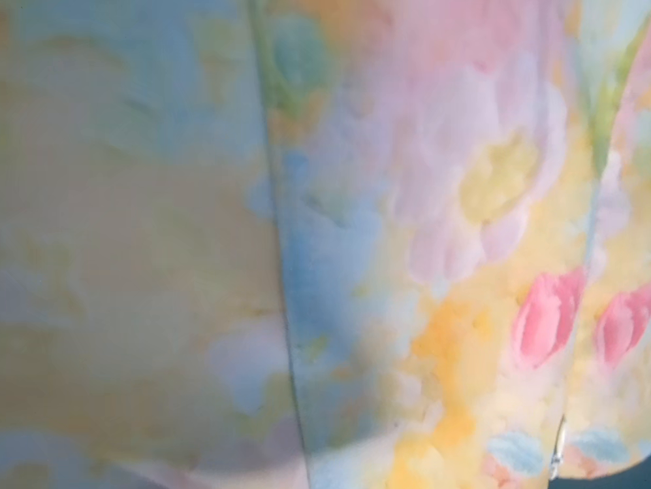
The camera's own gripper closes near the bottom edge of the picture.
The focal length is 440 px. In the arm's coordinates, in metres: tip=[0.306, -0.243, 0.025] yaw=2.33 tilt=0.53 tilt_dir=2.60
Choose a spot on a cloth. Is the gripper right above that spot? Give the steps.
Cloth: at (273, 175)
Where the gripper would land: (297, 460)
Gap right in the image ~ -0.004 m
Gap up in the image ~ 0.064 m
Image right, in the arm's axes = (cos(yaw), sin(yaw)) = (cos(2.33), sin(2.33)) = (-0.688, 0.725)
Image up, in the arm's axes = (-sin(yaw), cos(yaw)) = (-0.725, -0.688)
Move = gap right * image right + gap up * image up = -0.004 * (-0.688, 0.725) + 0.064 * (-0.725, -0.688) = (-0.044, -0.047) m
New position = tip + move = (0.306, -0.243) + (-0.044, -0.047) = (0.262, -0.290) m
Distance to move = sqrt((-0.044)**2 + (-0.047)**2) = 0.064 m
Lined up (within 0.02 m)? 0.064 >= 0.02, so no
